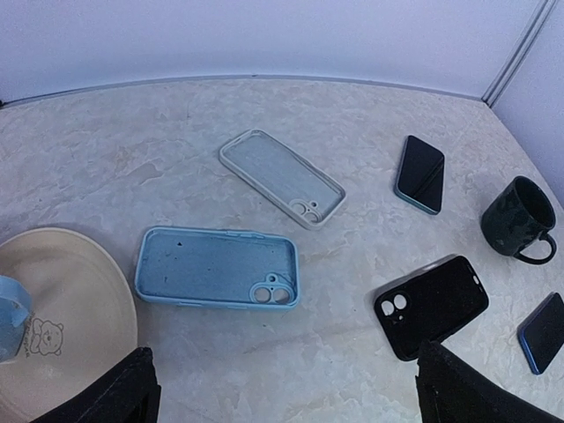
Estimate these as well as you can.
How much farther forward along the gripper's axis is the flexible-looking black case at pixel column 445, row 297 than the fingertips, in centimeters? 17.3 cm in the pointing direction.
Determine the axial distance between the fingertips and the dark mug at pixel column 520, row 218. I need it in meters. 0.217 m from the fingertips.
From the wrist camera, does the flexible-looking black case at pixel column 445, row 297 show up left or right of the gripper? It's right for the flexible-looking black case at pixel column 445, row 297.
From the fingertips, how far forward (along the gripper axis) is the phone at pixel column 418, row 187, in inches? About 12.1 in.
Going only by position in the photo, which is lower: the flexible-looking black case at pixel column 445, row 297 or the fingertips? In the photo, the fingertips appear lower than the flexible-looking black case at pixel column 445, row 297.
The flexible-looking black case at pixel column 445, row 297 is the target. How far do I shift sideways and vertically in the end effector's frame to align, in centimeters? Aligning the claw with the flexible-looking black case at pixel column 445, row 297 in the gripper frame takes 18.2 cm to the right and 13.5 cm down.
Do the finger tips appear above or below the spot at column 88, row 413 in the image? In the image, the finger tips are above the spot at column 88, row 413.
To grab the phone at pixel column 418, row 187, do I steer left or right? I'm going with right.
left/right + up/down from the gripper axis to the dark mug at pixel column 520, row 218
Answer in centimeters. The sideways and vertical offset from the gripper's axis to the dark mug at pixel column 520, row 218 is 30.2 cm to the right and 5.9 cm down.
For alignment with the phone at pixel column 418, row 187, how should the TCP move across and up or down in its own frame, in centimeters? To line the gripper up with the phone at pixel column 418, row 187 in its own frame, it should move 18.4 cm to the right and 5.6 cm down.
